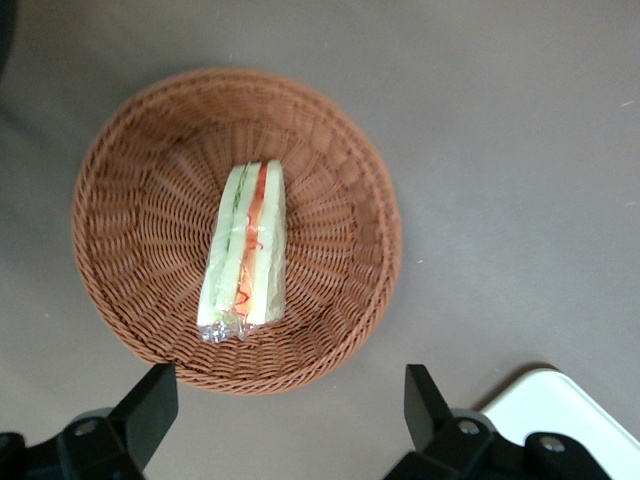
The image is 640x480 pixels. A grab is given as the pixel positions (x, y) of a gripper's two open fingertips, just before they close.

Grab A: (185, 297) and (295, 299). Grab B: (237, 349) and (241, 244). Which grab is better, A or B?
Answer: A

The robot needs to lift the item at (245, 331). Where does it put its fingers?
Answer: [[185, 292], [294, 295]]

